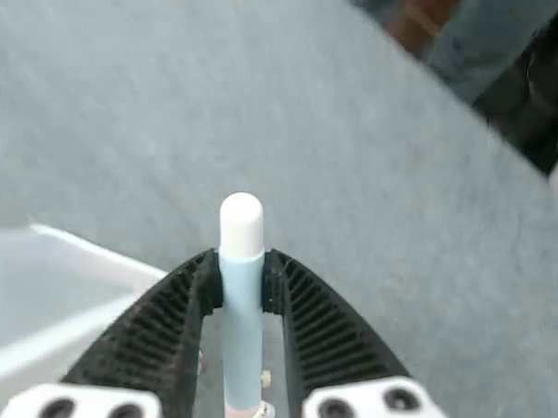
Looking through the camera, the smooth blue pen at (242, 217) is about 5 inches away.
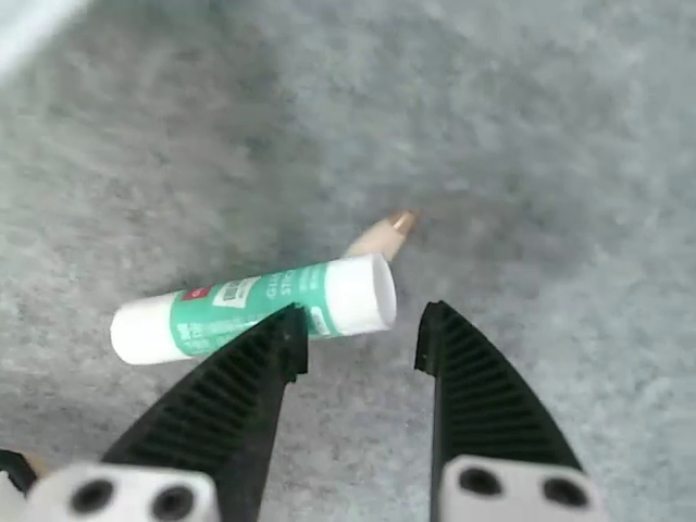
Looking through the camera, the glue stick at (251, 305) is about 5 inches away.
